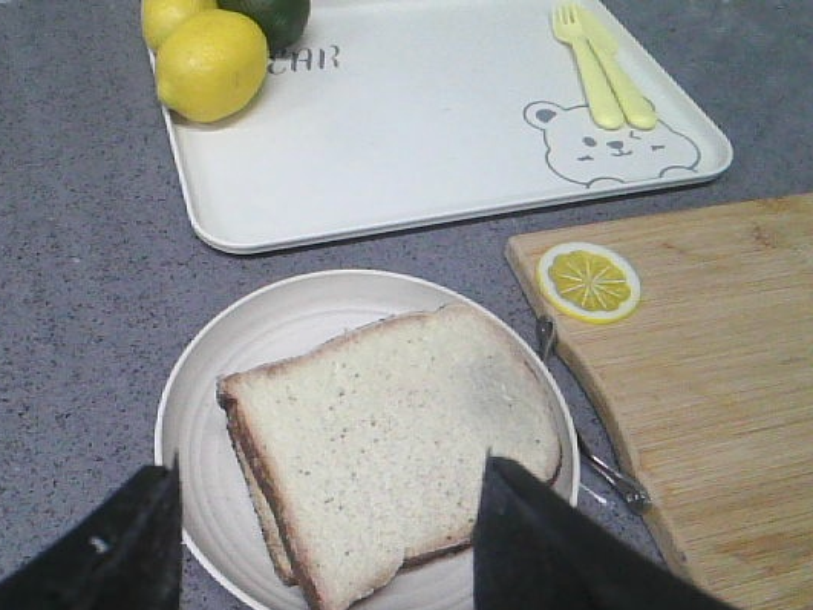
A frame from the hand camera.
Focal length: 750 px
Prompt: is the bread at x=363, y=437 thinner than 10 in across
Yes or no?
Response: yes

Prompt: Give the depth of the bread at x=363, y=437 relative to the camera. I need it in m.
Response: around 0.346 m

